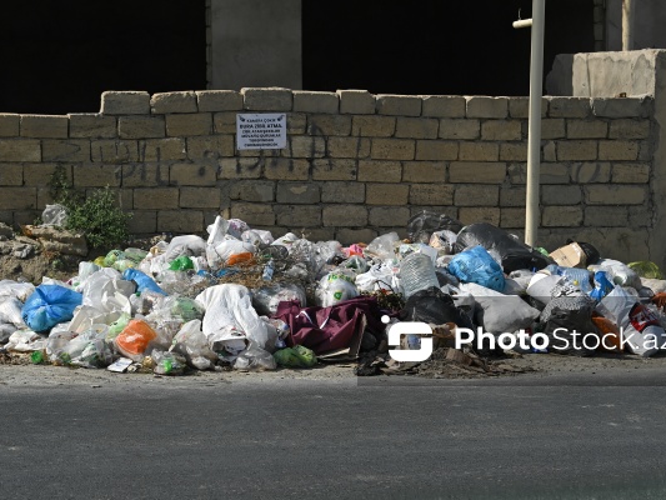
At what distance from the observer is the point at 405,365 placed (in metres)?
8.78

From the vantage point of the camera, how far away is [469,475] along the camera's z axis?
5875 millimetres

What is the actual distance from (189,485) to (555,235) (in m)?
7.56

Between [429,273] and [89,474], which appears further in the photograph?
[429,273]

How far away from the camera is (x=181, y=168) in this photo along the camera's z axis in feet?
38.3

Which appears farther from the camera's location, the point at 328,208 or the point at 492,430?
the point at 328,208

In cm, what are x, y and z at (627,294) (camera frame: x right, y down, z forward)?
(264, 40, 1027)

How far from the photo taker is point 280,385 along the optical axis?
8225 millimetres

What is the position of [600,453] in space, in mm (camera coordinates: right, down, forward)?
(1480, 1124, 6351)

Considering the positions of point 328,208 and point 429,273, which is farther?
point 328,208

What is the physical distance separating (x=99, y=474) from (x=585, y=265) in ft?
22.7

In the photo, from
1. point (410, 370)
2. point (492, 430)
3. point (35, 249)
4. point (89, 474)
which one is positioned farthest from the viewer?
point (35, 249)

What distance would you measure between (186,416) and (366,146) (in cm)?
545

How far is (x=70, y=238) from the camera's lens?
11074mm

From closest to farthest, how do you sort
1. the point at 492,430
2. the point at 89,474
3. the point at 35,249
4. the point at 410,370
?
the point at 89,474 < the point at 492,430 < the point at 410,370 < the point at 35,249

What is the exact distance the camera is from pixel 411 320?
30.7ft

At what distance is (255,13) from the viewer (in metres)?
13.8

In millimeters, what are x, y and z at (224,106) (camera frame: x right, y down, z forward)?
(-1108, -1458, 11674)

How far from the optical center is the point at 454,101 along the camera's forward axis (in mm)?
12014

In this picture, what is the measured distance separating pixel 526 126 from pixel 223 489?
7572mm

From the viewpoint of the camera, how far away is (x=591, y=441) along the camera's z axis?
6.60m

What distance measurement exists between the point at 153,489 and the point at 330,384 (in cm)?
291

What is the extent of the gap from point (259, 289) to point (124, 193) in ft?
8.42
